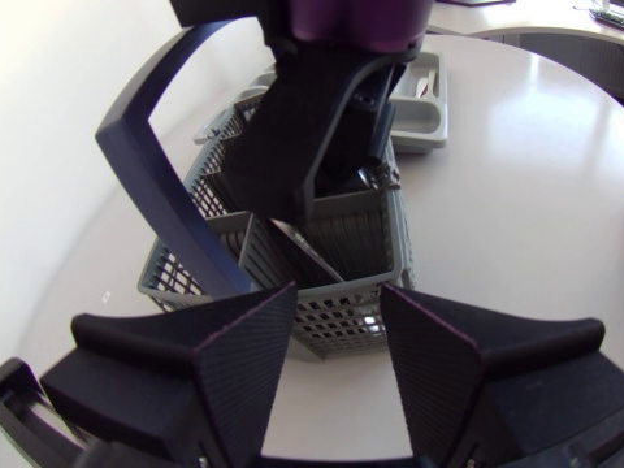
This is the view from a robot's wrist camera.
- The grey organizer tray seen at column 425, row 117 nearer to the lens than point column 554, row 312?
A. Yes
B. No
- B
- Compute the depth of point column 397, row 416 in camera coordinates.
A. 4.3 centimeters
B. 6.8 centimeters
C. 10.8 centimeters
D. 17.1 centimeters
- D
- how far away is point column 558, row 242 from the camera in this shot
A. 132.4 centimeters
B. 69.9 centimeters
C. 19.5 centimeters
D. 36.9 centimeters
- C
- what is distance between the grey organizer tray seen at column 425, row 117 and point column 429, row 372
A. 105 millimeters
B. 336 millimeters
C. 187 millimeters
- B
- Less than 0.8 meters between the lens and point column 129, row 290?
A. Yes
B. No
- A
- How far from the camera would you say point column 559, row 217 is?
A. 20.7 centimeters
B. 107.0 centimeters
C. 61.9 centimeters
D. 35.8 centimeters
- A
